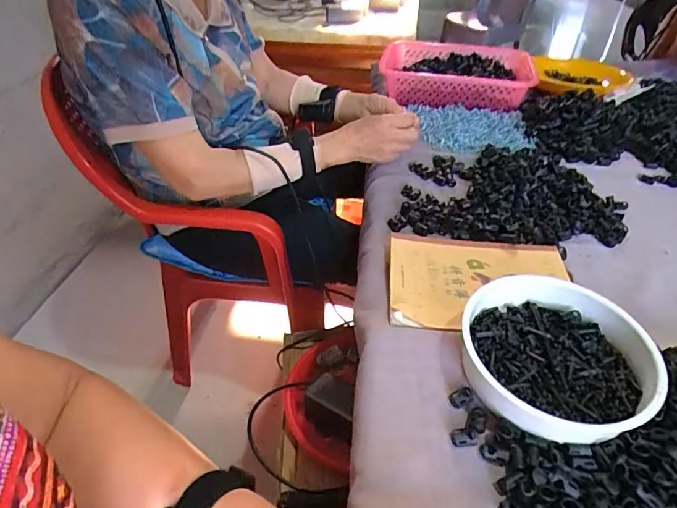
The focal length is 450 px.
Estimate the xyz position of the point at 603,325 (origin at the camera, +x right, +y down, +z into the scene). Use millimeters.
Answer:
(256, 69, 431)

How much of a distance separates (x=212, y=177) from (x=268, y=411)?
58.0cm

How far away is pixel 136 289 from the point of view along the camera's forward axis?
1.32 meters

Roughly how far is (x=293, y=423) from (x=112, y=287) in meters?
0.93

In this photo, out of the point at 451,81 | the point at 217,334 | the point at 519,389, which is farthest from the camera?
the point at 217,334

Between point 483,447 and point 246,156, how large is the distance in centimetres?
46.0

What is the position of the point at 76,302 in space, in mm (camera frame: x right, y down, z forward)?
(-752, 139, 1283)

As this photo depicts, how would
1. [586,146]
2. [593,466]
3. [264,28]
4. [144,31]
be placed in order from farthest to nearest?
1. [264,28]
2. [586,146]
3. [144,31]
4. [593,466]

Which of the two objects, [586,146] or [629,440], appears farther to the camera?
[586,146]

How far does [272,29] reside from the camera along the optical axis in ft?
4.60

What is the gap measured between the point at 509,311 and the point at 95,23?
61.9cm

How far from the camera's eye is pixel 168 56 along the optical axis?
614mm

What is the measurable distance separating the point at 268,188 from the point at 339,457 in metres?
0.38

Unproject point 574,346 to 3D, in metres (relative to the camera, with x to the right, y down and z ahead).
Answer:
(0.219, 0.086, 0.414)

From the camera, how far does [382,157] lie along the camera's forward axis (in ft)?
2.26

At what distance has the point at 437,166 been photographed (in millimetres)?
705

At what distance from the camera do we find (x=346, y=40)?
132.3cm

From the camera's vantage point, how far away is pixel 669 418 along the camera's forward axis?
35.5 centimetres

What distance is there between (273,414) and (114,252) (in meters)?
0.73

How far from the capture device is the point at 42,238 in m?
1.27

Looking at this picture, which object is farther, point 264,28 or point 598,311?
point 264,28

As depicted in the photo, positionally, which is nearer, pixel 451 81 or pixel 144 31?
pixel 144 31

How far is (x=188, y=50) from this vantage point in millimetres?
678
